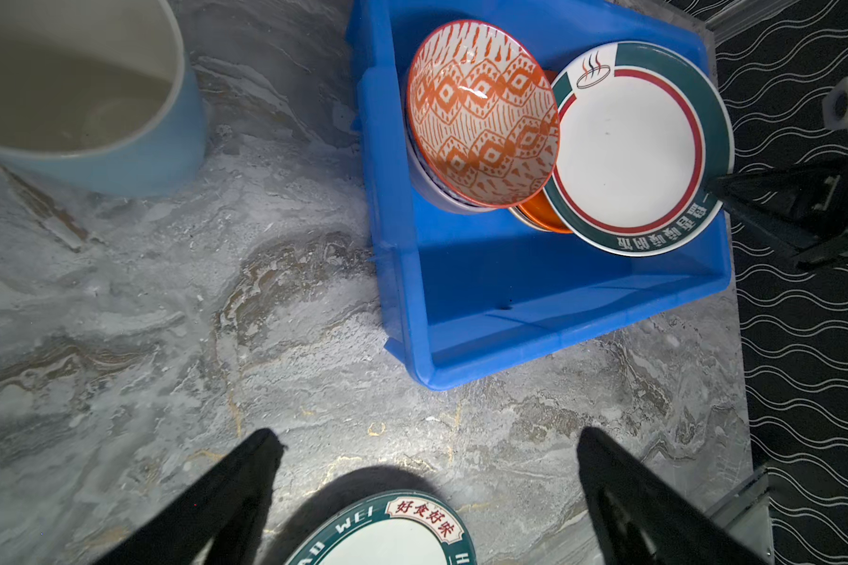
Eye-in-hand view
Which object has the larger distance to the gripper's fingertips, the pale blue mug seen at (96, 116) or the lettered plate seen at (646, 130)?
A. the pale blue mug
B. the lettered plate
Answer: B
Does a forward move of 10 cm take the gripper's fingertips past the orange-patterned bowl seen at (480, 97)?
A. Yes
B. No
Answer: B
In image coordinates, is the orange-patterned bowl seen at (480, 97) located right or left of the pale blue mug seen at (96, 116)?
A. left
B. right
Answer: B
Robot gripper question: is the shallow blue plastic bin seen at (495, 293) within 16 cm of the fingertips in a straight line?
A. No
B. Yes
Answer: A
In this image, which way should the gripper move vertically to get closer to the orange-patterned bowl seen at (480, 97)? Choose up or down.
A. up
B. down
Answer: A
